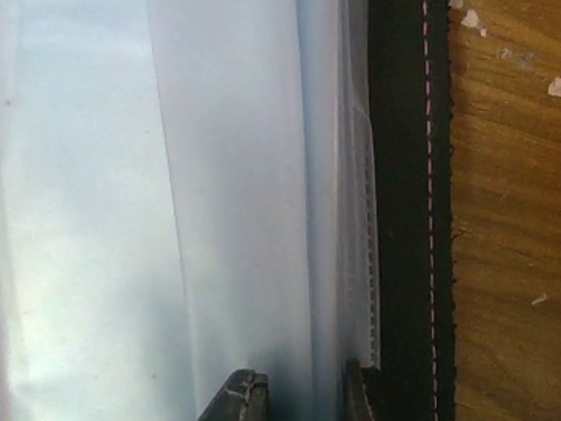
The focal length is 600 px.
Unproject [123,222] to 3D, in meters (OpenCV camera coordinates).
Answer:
(-0.023, 0.002, 0.091)

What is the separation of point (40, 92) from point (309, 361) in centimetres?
5.7

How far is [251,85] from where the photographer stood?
8.5 cm

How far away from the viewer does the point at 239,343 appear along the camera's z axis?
0.09 meters

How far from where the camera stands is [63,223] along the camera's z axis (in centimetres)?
9.3

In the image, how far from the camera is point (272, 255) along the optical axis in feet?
0.29

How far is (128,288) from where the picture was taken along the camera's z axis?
0.304 feet

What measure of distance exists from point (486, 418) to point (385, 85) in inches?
2.29

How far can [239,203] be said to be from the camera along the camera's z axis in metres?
0.09

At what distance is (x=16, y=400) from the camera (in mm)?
98

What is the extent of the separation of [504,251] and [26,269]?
76 millimetres

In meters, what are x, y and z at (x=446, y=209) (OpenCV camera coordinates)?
(0.027, 0.000, 0.095)

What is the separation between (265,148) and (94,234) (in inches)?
1.16

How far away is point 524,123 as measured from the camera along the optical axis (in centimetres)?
9.5

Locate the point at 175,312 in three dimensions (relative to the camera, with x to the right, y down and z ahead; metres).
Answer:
(-0.016, 0.015, 0.092)

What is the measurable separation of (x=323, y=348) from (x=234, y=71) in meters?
0.04

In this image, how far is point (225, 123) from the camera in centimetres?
8.6
